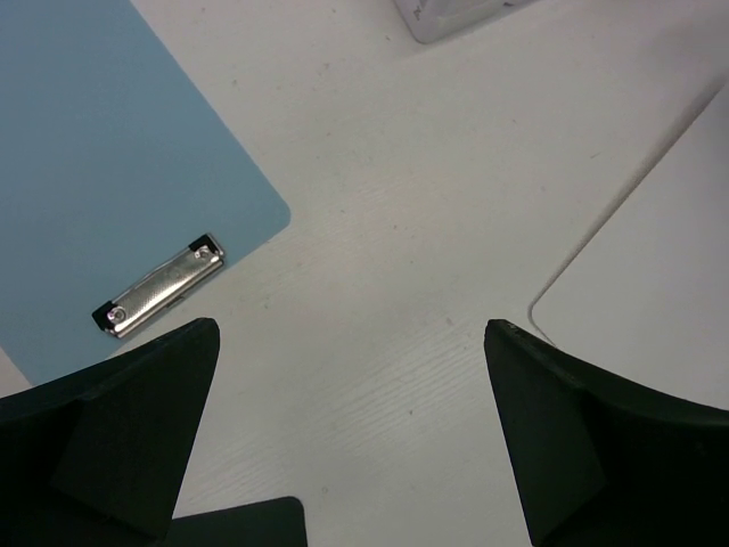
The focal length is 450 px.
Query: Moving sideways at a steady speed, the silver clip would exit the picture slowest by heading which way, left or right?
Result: Right.
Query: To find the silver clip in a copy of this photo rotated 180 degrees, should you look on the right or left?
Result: Right.
